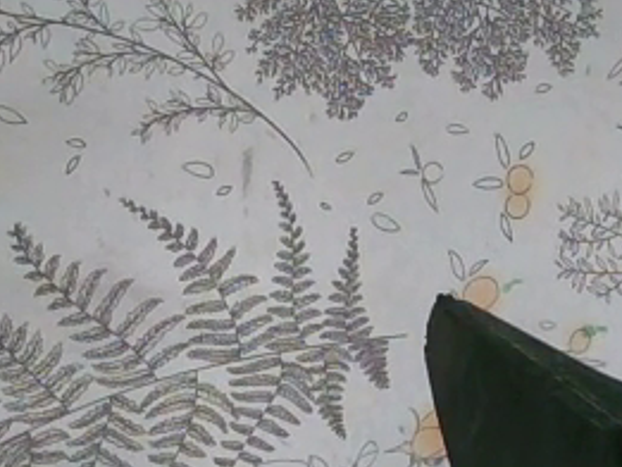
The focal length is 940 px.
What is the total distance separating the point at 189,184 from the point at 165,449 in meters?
0.07

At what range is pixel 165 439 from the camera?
25.1cm

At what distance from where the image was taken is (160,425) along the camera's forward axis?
25.0 cm

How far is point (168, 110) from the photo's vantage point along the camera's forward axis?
23.9 cm

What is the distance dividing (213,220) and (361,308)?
0.05 m

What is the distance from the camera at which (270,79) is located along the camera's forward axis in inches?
9.92

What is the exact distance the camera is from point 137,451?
0.812 ft

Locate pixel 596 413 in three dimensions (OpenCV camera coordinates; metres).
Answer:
(0.029, 0.018, 0.102)

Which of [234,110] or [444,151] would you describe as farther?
[444,151]

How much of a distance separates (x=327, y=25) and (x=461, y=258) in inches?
3.21

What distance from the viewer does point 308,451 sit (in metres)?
0.27

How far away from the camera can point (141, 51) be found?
23.4 centimetres

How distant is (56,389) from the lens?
0.23m

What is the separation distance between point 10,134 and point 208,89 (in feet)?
0.17

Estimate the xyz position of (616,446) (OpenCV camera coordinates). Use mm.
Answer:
(29, 20, 95)

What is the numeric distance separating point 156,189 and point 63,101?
0.03 meters

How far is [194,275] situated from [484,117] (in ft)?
0.33

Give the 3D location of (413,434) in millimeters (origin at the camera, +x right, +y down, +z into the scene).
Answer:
(30, 60, 289)

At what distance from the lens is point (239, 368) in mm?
258
